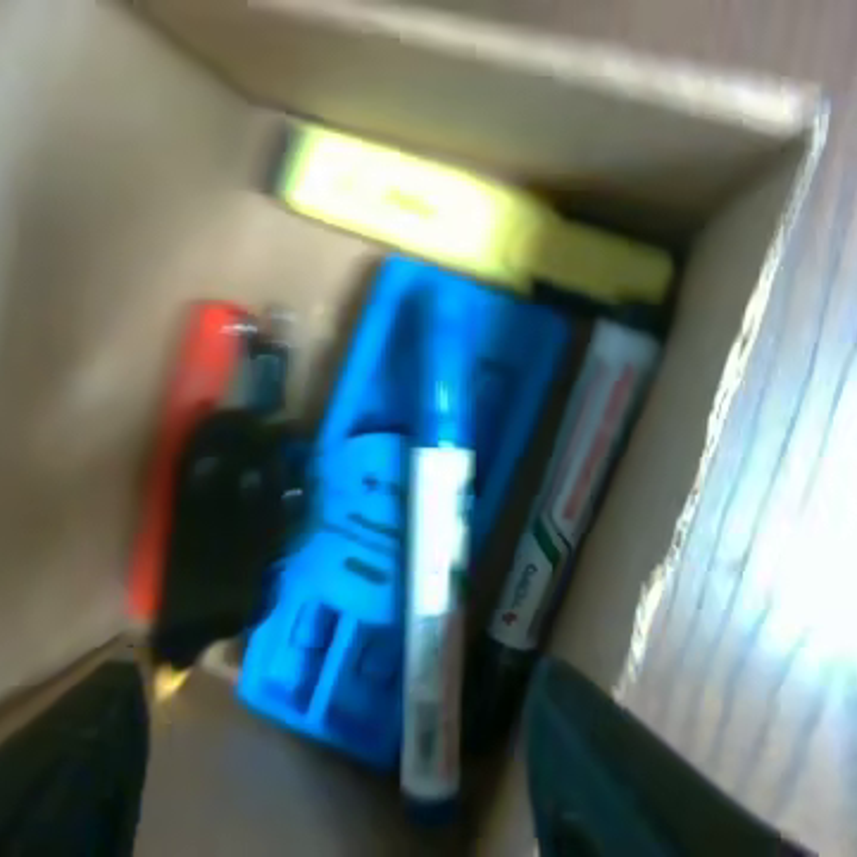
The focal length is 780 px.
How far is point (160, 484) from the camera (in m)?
0.24
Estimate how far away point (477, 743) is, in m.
0.22
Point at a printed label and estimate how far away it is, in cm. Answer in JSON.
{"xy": [574, 486], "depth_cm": 19.8}
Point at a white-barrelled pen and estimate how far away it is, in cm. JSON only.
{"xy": [436, 605], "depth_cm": 20.1}
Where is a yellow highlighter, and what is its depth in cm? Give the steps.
Position in the image: (446, 203)
Endpoints: (285, 158), (666, 294)
Apparent size = √((666 - 285)² + (294 - 158)²) = 405 px
Physical size ≈ 11.2 cm
Distance = focal length × physical size / apparent size = 780 × 11.2 / 405 = 21.6 cm
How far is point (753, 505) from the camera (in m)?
0.21
